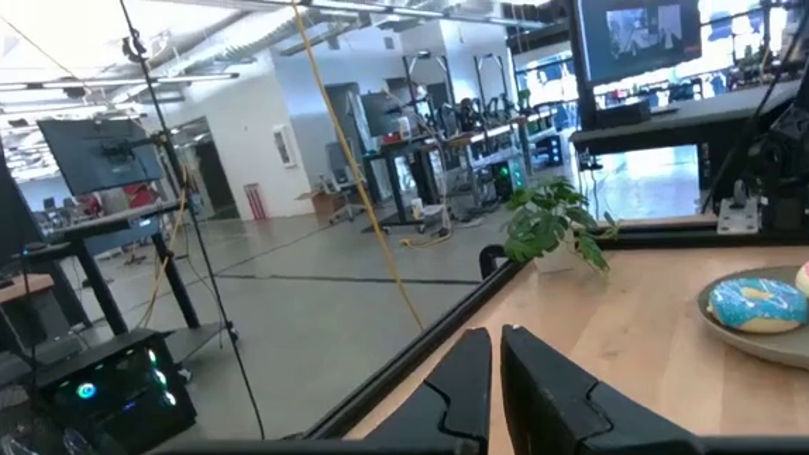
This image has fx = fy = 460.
Query: The tiny blue donut — left of the gripper or not? True or false?
Result: False
Query: How much more forward travel do the fingers need to be level with the tiny blue donut (millimeters)?
Result: 288
